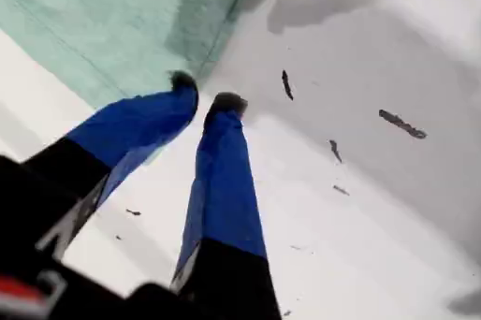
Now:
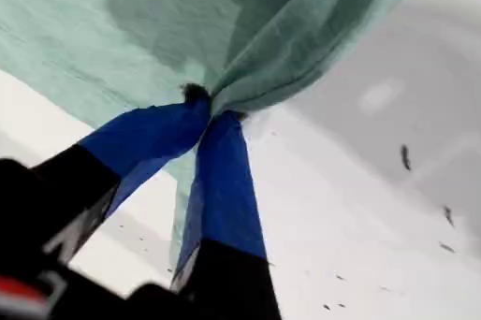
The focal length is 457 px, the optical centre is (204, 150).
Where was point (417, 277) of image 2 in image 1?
[354, 253]
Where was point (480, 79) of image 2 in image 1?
[360, 5]
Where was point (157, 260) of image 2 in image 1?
[127, 249]
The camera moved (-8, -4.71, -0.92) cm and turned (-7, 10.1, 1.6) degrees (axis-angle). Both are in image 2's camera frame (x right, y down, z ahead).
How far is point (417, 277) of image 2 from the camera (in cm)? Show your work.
In image 1: (354, 253)
Lens distortion: small
With the camera's turn undone = (354, 253) rotated by (7, -10.1, -1.6) degrees = (269, 190)
Parallax in x = 269 - 417 = -148 px
Pixels from centre = 269 - 204 = 65 px
Depth = (focal length · move right - pixels from centre · move ahead) / parallax = (457 · (-8) - 65 · (-0.92)) / (-148) = (-3656 - (-59.8)) / (-148) = -3596.2 / (-148) = 24.3 cm
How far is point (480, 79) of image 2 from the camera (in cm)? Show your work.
In image 1: (360, 5)
Lens distortion: small
With the camera's turn undone = (360, 5) rotated by (7, -10.1, -1.6) degrees = (275, -55)
Parallax in x = 275 - 480 = -205 px
Pixels from centre = 275 - 204 = 71 px
Depth = (focal length · move right - pixels from centre · move ahead) / parallax = (457 · (-8) - 71 · (-0.92)) / (-205) = (-3656 - (-65.32)) / (-205) = -3590.68 / (-205) = 17.5 cm
